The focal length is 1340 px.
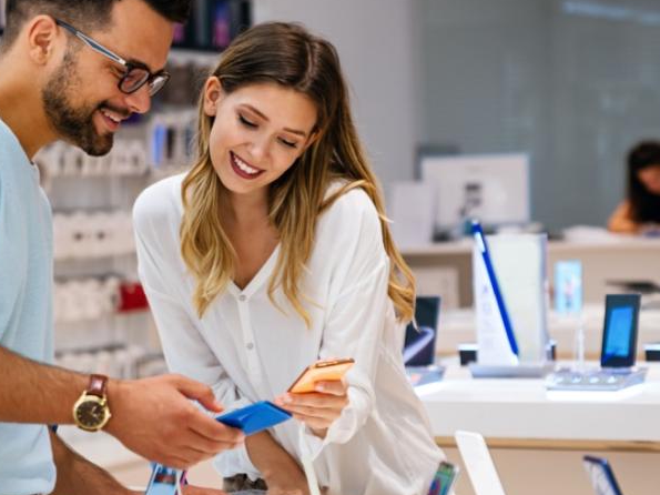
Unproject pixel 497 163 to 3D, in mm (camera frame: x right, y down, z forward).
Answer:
(1112, -555, 8897)

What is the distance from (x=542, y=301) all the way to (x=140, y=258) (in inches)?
57.3

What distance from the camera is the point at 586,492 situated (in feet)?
10.9

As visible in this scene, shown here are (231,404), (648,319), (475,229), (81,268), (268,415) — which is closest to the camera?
(268,415)

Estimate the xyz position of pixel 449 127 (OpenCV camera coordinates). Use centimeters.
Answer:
(95, -95, 1061)

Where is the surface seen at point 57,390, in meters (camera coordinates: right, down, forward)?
(-0.33, 0.17, 1.64)

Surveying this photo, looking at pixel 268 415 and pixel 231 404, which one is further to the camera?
pixel 231 404

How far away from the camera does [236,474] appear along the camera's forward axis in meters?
2.48

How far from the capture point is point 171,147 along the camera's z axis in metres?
6.96

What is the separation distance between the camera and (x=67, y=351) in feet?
21.3

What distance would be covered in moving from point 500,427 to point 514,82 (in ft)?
24.6

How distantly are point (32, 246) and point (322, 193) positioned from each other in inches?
27.9

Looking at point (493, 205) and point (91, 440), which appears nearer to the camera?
point (91, 440)

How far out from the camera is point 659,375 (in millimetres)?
3542

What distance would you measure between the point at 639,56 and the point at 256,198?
8.34 metres

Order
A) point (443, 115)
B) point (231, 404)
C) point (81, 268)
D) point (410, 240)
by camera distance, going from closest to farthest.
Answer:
point (231, 404) < point (81, 268) < point (410, 240) < point (443, 115)

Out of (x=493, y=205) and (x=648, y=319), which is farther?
(x=493, y=205)

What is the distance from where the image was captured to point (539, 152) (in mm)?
10411

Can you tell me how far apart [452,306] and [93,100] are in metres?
6.78

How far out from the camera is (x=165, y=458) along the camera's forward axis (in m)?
1.73

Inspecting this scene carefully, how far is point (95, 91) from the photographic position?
5.91 ft

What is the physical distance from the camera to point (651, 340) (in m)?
5.07

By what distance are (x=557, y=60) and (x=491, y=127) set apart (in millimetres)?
714
